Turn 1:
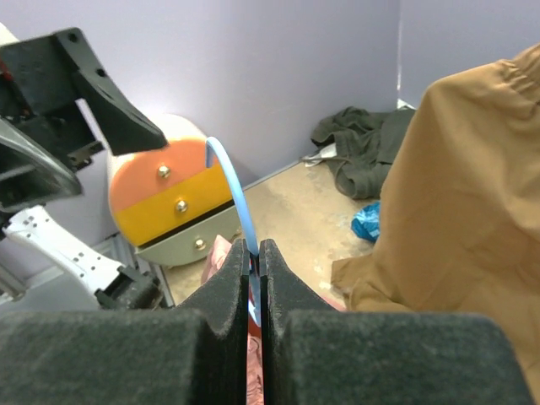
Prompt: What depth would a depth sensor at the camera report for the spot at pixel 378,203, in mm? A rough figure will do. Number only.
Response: 652

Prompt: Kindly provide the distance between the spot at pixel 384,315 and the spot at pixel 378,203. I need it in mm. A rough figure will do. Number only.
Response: 643

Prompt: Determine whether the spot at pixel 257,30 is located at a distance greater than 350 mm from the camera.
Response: Yep.

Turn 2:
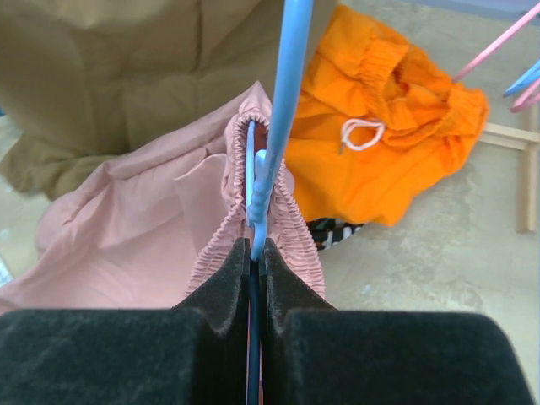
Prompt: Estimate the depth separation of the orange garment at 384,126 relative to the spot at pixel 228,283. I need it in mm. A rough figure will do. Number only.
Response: 387

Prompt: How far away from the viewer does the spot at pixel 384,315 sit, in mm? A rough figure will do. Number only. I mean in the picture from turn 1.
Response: 34

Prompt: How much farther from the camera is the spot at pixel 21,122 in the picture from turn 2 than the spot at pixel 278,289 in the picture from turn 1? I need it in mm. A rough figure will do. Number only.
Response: 308

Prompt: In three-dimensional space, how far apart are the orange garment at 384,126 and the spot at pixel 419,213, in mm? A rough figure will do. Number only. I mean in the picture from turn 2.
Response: 149

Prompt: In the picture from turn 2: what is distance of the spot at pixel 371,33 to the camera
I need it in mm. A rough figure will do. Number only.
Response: 419

